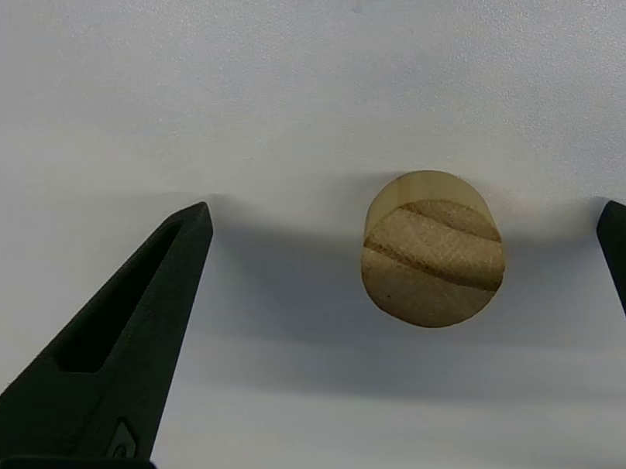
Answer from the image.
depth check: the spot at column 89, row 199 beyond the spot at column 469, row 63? yes
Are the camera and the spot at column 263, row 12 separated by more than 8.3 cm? yes
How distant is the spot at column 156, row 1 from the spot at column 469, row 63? ~7.8 cm
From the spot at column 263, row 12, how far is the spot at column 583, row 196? ~9.5 cm
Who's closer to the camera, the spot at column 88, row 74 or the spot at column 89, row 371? the spot at column 89, row 371
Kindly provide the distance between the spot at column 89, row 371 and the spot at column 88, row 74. ~8.6 cm
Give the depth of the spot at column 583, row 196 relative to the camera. ~12.9 cm
